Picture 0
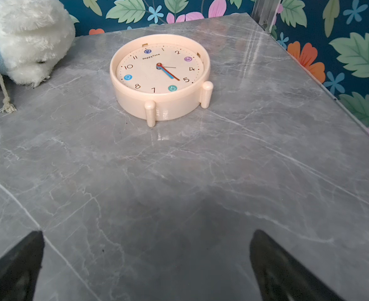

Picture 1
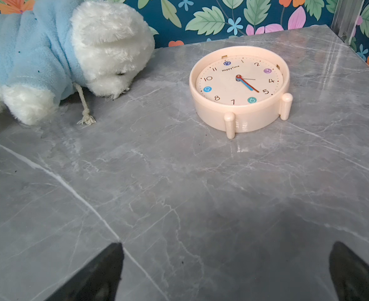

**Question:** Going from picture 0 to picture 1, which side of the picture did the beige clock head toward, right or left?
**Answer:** right

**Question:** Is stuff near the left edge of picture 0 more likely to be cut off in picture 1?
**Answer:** no

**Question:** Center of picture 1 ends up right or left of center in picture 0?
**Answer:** left

